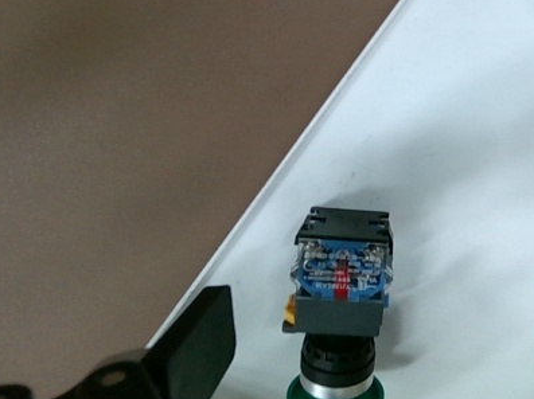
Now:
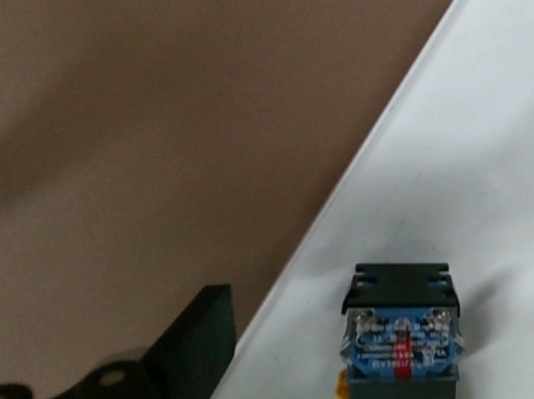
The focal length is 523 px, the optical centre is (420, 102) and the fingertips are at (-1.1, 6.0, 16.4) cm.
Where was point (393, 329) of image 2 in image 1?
[335, 258]
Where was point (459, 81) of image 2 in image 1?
[407, 57]
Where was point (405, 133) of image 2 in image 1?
[360, 99]
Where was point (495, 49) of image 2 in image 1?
[440, 32]
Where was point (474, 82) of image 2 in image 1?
[420, 59]
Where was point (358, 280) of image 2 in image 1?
[311, 218]
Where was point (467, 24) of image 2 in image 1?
[418, 11]
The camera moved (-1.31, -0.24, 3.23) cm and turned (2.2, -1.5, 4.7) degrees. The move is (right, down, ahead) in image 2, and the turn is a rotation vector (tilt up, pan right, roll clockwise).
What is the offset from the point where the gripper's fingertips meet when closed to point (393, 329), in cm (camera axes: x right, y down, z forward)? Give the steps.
In image 1: (335, 258)
Lens distortion: small
Corrected for the turn = (335, 258) rotated by (-2.2, 1.5, -4.7) degrees = (362, 285)
Parallax in y = 285 − 329 = -44 px
Pixels from centre = 285 − 102 = 183 px
Depth = (focal length × move down − pixels from centre × move ahead) ÷ parallax = (523 × (-0.24) − 183 × 3.23) ÷ (-44) = (-125.52 − 591.09) ÷ (-44) = -716.61 ÷ (-44) = 16.3 cm
Right of the camera = (x − centre x) × depth ÷ focal length = (393 − 420) × 16.3 ÷ 523 = -0.8 cm
Down from the camera = (y − centre y) × depth ÷ focal length = (329 − 102) × 16.3 ÷ 523 = 7.1 cm
Offset = (right, down, depth) − fingertips = (-0.8, 7.1, 16.3) − (-1.1, 6.0, 16.4) = (0.3, 1.1, -0.1) cm
Between the fingers? maybe
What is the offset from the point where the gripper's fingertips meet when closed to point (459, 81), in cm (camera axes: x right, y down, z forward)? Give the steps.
In image 1: (407, 57)
Lens distortion: small
Corrected for the turn = (407, 57) rotated by (-2.2, 1.5, -4.7) degrees = (418, 78)
Parallax in x = 418 − 459 = -41 px
Pixels from centre = 418 − 420 = -2 px
Depth = (focal length × move right − pixels from centre × move ahead) ÷ parallax = (523 × (-1.31) − (-2) × 3.23) ÷ (-41) = (-685.13 − (-6.46)) ÷ (-41) = -678.67 ÷ (-41) = 16.6 cm
Right of the camera = (x − centre x) × depth ÷ focal length = (459 − 420) × 16.6 ÷ 523 = 1.2 cm
Down from the camera = (y − centre y) × depth ÷ focal length = (81 − 102) × 16.6 ÷ 523 = -0.7 cm
Offset = (right, down, depth) − fingertips = (1.2, -0.7, 16.6) − (-1.1, 6.0, 16.4) = (2.3, -6.7, 0.2) cm
Between the fingers? no
